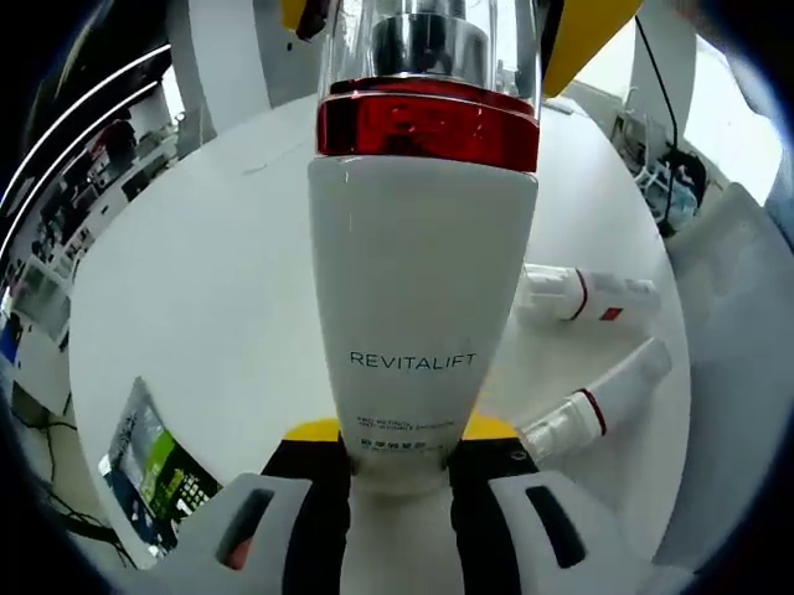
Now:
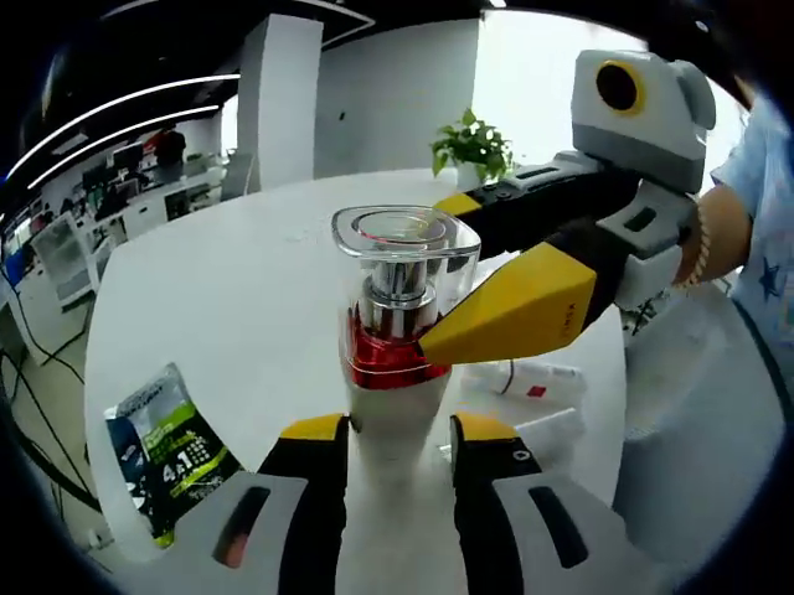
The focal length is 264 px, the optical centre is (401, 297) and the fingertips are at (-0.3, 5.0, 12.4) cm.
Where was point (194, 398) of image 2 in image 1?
[168, 422]
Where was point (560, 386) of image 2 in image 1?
[636, 306]
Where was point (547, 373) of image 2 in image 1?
[622, 290]
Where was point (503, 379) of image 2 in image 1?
[574, 303]
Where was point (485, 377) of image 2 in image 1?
[552, 301]
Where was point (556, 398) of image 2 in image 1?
[630, 321]
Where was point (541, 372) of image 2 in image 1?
[616, 289]
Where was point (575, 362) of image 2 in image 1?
[644, 274]
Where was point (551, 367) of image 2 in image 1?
[625, 282]
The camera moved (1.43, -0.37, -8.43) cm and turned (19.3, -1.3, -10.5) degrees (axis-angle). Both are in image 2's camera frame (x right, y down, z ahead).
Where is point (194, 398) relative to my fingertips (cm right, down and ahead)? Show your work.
Same point in image 1: (168, 422)
Lens distortion: too large to triangulate
Estimated depth ≈ 16.9 cm
Right of the camera ≈ -18.7 cm
Down from the camera ≈ 9.1 cm
Offset = (right, down, depth) − fingertips = (-18.7, 9.1, 16.9) − (-0.3, 5.0, 12.4) = (-18.4, 4.1, 4.5) cm
Between the fingers? no
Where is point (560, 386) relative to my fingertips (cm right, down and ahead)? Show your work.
Same point in image 1: (636, 306)
Lens distortion: too large to triangulate
Estimated depth ≈ 19.3 cm
Right of the camera ≈ 14.0 cm
Down from the camera ≈ 7.8 cm
Offset = (right, down, depth) − fingertips = (14.0, 7.8, 19.3) − (-0.3, 5.0, 12.4) = (14.3, 2.8, 6.9) cm
Between the fingers? no
